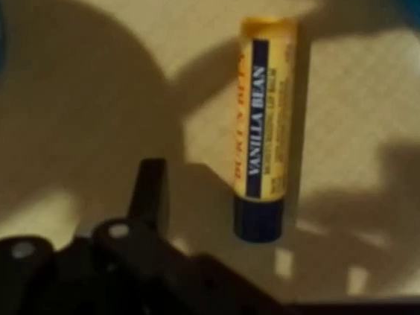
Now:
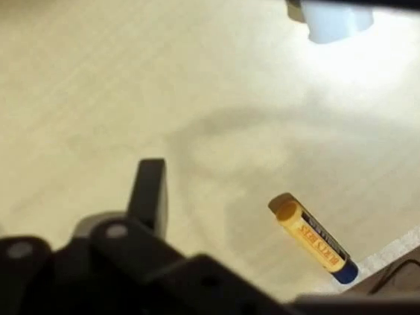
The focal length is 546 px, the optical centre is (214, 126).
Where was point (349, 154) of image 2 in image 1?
out of view
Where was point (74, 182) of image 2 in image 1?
out of view
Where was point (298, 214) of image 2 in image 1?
out of view
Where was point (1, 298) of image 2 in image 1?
on the gripper
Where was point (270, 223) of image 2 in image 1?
out of view
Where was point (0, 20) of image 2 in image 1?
out of view
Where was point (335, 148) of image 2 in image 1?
out of view
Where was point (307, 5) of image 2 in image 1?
out of view
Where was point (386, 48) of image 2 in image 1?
out of view
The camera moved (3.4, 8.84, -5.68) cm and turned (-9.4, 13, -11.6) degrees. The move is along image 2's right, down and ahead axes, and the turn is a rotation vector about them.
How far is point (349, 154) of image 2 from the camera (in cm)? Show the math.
In image 1: out of view, so can't triangulate
Depth ≈ 31.0 cm
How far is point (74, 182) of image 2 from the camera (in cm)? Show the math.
In image 1: out of view, so can't triangulate
Depth ≈ 30.2 cm
